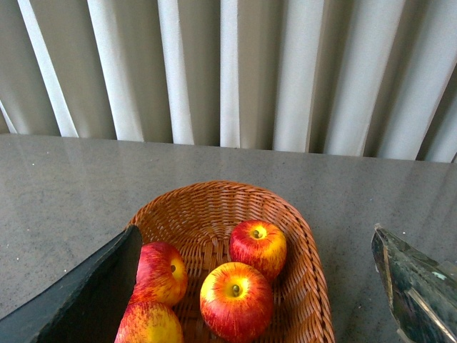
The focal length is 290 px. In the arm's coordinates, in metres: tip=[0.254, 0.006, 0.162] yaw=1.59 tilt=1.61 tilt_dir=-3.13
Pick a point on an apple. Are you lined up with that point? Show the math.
Apple: pixel (235, 293)
Spot straight below the gripper: below the image
Gap right in the image ≈ 0.005 m
Gap up in the image ≈ 0.107 m
Image right, in the arm's axes = (cos(yaw), sin(yaw)) = (cos(1.59), sin(1.59)) = (-0.019, 1.000)
Image up, in the arm's axes = (-sin(yaw), cos(yaw)) = (-1.000, -0.019)
Move = gap right × image right + gap up × image up = 0.005 × (-0.019, 1.000) + 0.107 × (-1.000, -0.019) = (-0.107, 0.003) m
New position = tip + move = (0.254, 0.006) + (-0.107, 0.003) = (0.147, 0.009) m
Length of the move = √((-0.107)² + 0.003²) = 0.107 m
Lined up (within 0.02 m)? 0.107 ≥ 0.02, so no
